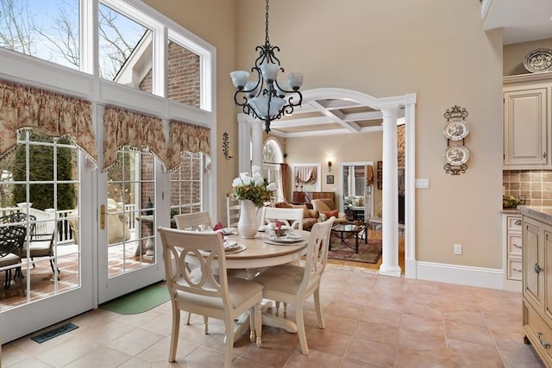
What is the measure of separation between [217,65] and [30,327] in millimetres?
4014

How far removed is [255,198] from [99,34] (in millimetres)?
2428

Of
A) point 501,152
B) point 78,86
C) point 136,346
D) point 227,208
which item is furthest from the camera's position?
point 227,208

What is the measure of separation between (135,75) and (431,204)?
4.08 m

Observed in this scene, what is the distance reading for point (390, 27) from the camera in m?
4.22

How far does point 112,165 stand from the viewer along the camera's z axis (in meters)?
3.15

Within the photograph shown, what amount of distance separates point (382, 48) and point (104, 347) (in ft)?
15.3

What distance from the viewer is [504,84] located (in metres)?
3.87

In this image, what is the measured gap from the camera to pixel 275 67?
2672mm

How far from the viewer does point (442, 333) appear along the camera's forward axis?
2.61 metres

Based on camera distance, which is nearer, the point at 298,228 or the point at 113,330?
the point at 113,330

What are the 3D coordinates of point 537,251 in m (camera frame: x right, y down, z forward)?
(1.82, 0.47, 2.11)

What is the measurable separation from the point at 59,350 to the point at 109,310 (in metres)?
0.70

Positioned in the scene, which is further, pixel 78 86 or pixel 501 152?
pixel 501 152

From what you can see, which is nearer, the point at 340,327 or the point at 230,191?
the point at 340,327

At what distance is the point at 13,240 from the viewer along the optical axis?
98.0 inches

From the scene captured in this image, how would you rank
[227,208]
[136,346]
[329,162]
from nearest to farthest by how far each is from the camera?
[136,346], [227,208], [329,162]

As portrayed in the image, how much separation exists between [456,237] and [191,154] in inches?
148

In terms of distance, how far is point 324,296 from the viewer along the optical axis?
344cm

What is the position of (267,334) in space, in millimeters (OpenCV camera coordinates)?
(-69, 1274, 2559)

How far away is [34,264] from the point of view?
8.61 ft

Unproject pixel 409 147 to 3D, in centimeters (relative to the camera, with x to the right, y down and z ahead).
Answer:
(180, -49, 409)

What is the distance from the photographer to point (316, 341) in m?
2.45
